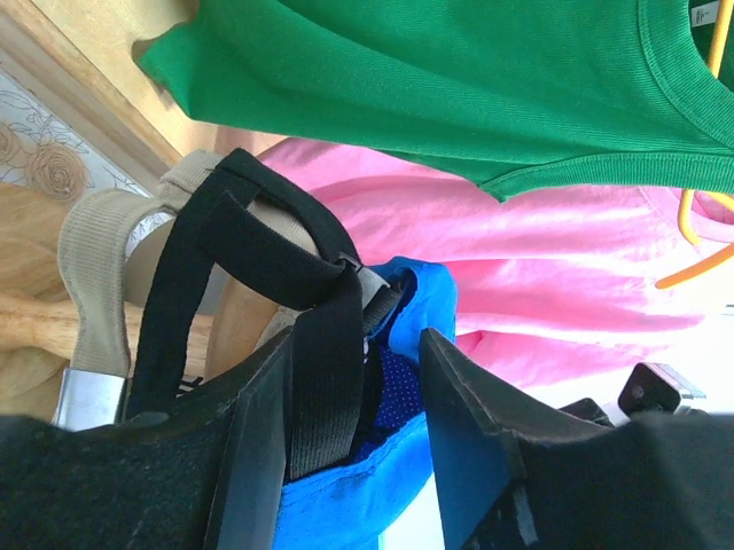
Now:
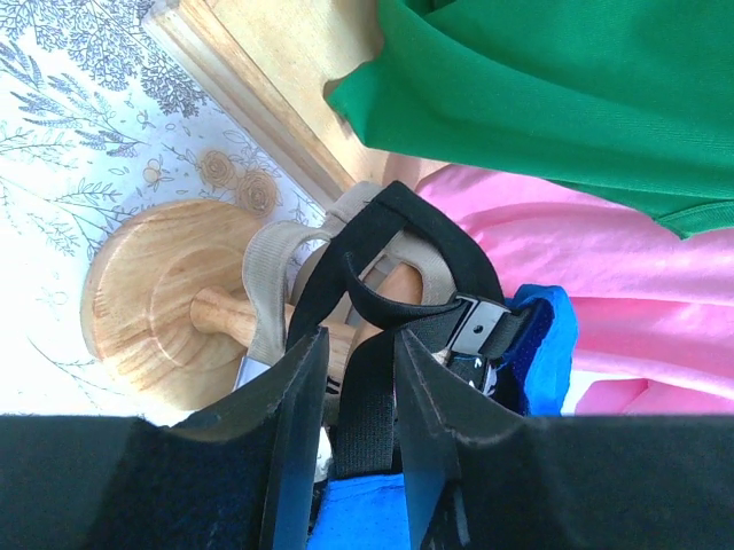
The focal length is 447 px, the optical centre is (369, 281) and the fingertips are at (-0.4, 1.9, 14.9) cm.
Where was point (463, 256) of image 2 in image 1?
[324, 224]
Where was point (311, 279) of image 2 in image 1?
[163, 258]
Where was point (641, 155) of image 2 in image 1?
[465, 125]
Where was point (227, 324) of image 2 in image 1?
[36, 335]
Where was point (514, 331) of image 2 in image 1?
[392, 306]
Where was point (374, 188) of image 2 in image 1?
[213, 156]
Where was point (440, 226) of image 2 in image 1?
[295, 194]
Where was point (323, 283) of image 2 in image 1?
[183, 262]
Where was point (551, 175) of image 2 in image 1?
[385, 146]
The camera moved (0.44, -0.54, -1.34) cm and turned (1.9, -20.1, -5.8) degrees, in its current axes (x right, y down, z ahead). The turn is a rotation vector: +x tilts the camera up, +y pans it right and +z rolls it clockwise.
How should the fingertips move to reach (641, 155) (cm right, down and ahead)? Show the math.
In image 1: (465, 125)
Lens distortion: small, but the point shifts too little to triangulate reliably
Depth by eye ≈ 28.7 cm
Right of the camera ≈ 17.7 cm
Down from the camera ≈ -8.2 cm
From the fingertips = (right, down, depth) − fingertips = (17.7, -8.2, 28.7) − (-0.4, 1.9, 14.9) = (18.1, -10.1, 13.8) cm
Between the fingers? no
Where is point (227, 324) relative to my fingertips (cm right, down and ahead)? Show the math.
In image 1: (36, 335)
Lens distortion: small
Without the rotation = (36, 335) rotated by (-1.9, 20.1, 5.8) degrees = (231, 319)
Disparity in y = 319 − 324 = -5 px, too small to triangulate
Depth by eye ≈ 28.7 cm
Right of the camera = (x − centre x) × depth / focal length = (227 − 369) × 28.7 / 447 = -9.1 cm
Down from the camera = (y − centre y) × depth / focal length = (324 − 281) × 28.7 / 447 = 2.8 cm
From the fingertips = (right, down, depth) − fingertips = (-9.1, 2.8, 28.7) − (-0.4, 1.9, 14.9) = (-8.7, 0.9, 13.8) cm
Between the fingers? no
